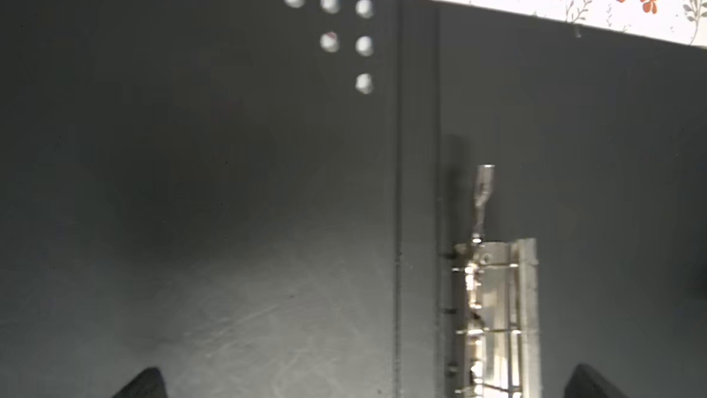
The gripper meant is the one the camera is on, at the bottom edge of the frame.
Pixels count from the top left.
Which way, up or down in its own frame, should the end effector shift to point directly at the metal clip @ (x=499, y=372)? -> down
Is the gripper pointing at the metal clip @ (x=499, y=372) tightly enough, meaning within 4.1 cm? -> no
